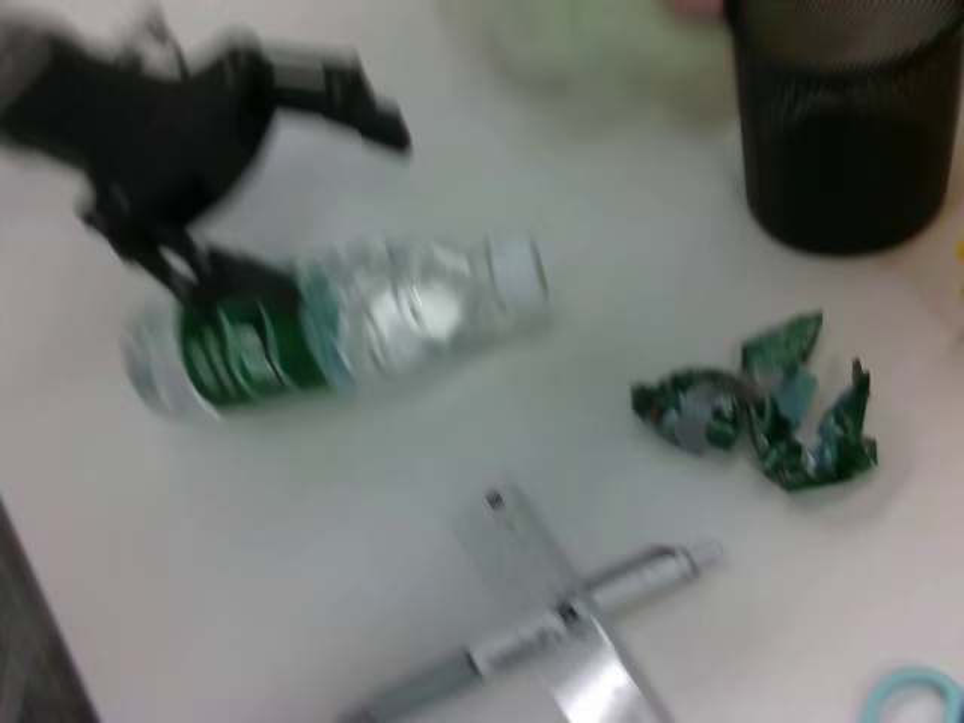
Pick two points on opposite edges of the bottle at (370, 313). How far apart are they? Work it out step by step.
True size ≈ 18.3 cm
Endpoints: (126, 370), (543, 273)
Size in pixels = √((543 − 126)² + (370 − 273)²) = 428 px
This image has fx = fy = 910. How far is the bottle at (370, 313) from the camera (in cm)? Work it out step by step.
Distance = focal length × true size / size in pixels = 910 × 18.3 / 428 = 38.9 cm
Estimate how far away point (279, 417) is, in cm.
41.4
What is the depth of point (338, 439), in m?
0.40
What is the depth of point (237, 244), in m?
0.49
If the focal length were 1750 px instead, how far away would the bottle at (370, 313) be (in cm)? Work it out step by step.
Distance = focal length × true size / size in pixels = 1750 × 18.3 / 428 = 74.8 cm
